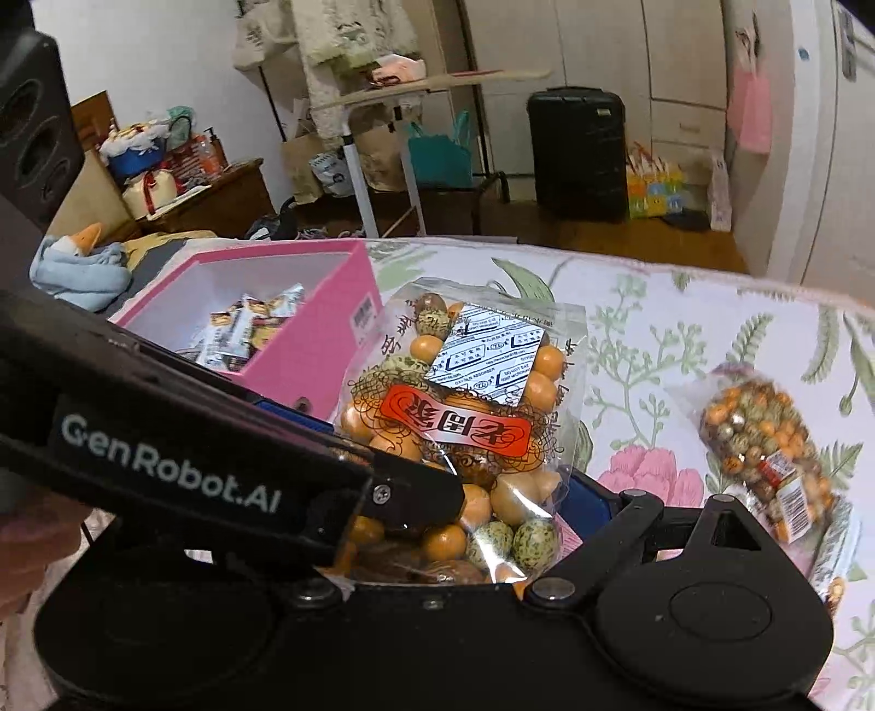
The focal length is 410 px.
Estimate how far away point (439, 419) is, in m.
0.14
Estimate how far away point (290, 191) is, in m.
1.80
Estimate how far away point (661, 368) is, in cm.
32.5
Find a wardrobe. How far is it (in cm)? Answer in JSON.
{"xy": [654, 70], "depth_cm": 105.6}
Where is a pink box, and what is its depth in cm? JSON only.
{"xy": [302, 366], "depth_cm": 32.5}
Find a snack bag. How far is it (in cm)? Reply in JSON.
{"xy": [466, 381], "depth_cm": 14.5}
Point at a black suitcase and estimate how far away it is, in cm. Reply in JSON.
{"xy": [578, 127], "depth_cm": 118.5}
